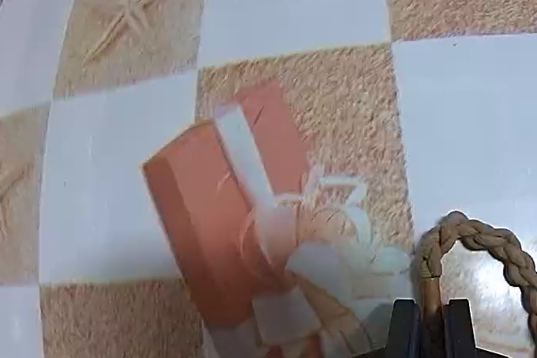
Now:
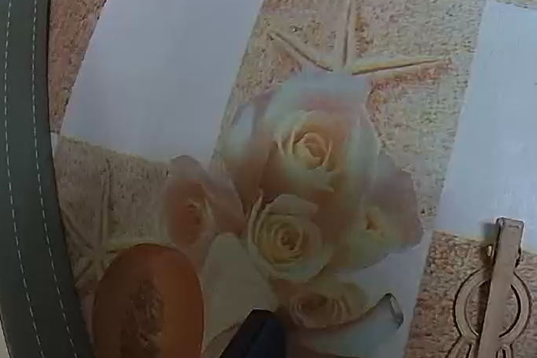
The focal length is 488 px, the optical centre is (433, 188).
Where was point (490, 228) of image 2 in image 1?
out of view
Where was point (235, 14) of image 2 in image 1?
out of view
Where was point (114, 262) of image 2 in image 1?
out of view
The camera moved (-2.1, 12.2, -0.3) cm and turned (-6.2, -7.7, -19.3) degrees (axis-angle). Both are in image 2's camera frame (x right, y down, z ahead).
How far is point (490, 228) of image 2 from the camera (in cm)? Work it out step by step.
Match in image 1: out of view, so can't triangulate
Depth by eye ≈ 12.3 cm
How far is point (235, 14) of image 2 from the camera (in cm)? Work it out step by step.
Match in image 1: out of view, so can't triangulate
Depth by eye ≈ 13.0 cm
